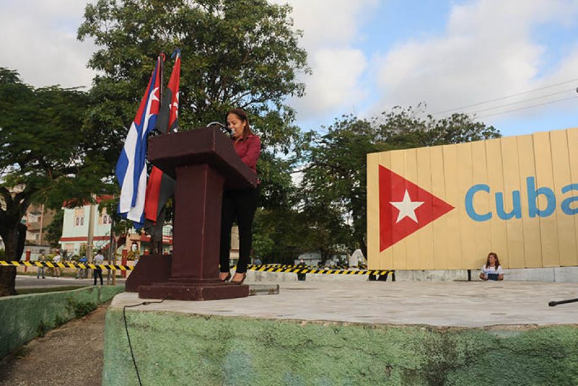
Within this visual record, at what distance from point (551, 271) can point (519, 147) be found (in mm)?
2252

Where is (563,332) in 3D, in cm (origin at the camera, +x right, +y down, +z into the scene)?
(74, 37, 113)

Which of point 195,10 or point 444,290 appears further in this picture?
point 195,10

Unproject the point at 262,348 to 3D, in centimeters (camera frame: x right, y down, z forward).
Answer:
(-9, 53, 144)

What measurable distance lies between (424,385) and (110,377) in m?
1.27

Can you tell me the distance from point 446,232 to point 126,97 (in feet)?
28.4

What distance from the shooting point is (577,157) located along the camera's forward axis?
24.0 feet

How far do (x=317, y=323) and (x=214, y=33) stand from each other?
38.5 feet

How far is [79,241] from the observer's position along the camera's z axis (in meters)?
42.6

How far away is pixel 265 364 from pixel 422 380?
52cm

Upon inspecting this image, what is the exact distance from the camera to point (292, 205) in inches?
654

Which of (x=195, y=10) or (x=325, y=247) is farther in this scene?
(x=325, y=247)

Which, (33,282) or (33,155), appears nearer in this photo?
(33,155)

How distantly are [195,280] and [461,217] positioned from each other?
23.2 feet

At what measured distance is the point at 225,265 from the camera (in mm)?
3164

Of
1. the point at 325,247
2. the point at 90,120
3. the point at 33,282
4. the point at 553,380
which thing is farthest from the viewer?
the point at 325,247

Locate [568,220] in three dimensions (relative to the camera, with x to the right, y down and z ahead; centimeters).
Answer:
(480, 48, 728)

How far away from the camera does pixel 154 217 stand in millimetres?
3451

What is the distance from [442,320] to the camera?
1.38 metres

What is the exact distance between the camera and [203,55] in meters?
12.1

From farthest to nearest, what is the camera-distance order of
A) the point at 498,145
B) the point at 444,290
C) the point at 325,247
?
1. the point at 325,247
2. the point at 498,145
3. the point at 444,290

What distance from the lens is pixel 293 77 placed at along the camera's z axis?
1266 centimetres

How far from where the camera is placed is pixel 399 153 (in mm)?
9125
